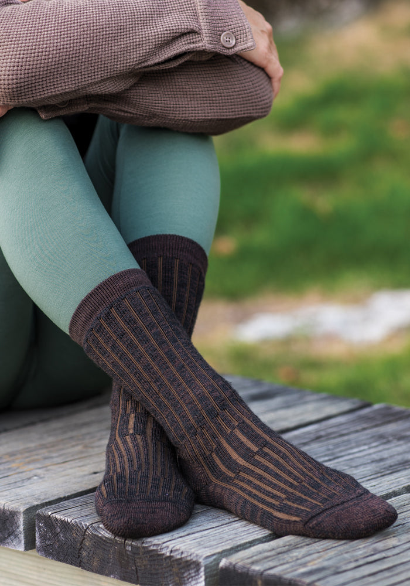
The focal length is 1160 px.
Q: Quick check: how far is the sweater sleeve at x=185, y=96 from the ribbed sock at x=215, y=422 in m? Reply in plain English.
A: 0.37 meters or so.
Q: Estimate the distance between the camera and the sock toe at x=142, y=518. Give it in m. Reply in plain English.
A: Somewhere near 1.09 meters.
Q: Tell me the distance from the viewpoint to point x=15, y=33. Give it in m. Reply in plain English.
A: Close to 1.19 meters.
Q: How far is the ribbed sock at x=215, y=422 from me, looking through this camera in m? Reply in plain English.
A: It's roughly 1.16 meters from the lens.
